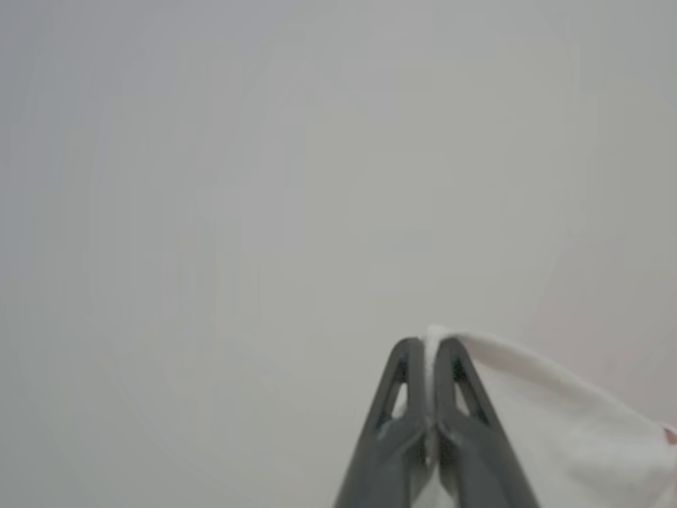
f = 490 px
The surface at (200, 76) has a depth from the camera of 0.339 meters.
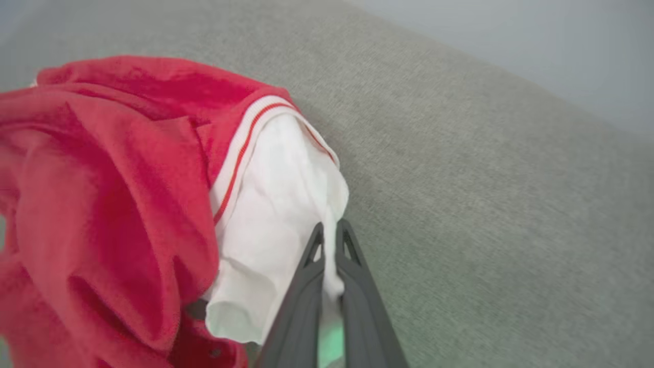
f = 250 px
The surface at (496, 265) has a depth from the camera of 0.151 meters.
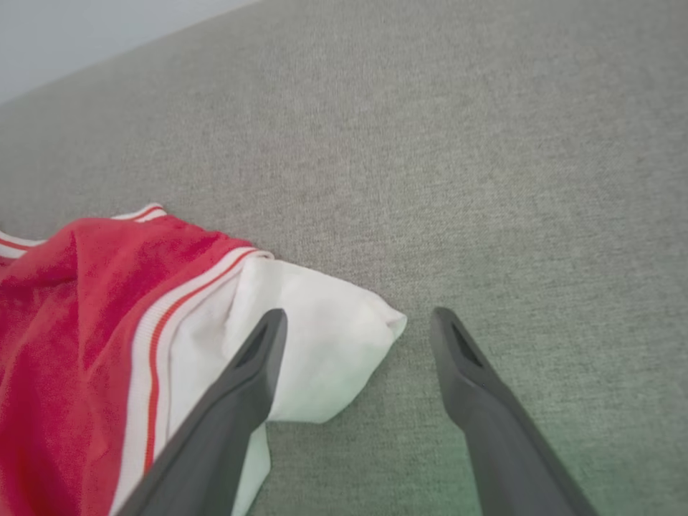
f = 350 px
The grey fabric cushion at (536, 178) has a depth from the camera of 0.147 meters.
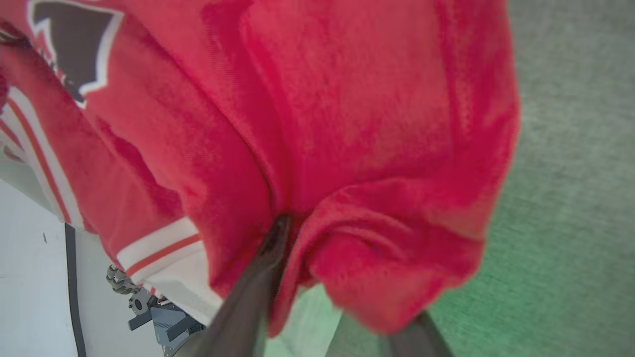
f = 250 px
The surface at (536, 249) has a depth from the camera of 0.069 meters.
